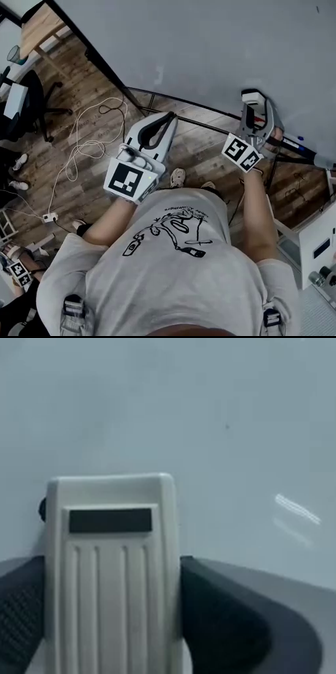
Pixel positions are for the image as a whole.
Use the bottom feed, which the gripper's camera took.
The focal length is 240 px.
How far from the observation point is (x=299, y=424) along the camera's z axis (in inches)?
5.35

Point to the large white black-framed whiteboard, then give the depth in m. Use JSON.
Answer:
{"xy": [202, 343], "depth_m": 0.141}

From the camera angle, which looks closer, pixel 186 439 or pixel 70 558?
pixel 70 558

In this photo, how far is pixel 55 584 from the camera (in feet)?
0.281

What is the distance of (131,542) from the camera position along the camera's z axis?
93mm

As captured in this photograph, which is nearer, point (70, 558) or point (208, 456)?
point (70, 558)

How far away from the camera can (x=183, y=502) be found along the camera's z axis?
0.404 feet

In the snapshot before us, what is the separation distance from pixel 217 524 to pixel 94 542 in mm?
62

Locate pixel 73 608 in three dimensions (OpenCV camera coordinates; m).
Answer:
(-0.033, 0.040, 0.085)

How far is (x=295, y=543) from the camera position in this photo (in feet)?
0.410

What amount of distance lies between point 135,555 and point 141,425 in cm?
7.3

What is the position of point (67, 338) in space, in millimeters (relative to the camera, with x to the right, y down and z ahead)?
(-71, -122, 135)

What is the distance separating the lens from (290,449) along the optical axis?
0.133m

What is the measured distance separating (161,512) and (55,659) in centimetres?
7.2

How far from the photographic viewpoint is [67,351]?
133mm

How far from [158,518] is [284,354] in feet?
0.485

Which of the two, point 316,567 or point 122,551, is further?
point 316,567

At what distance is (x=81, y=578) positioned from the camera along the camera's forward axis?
8.7 centimetres
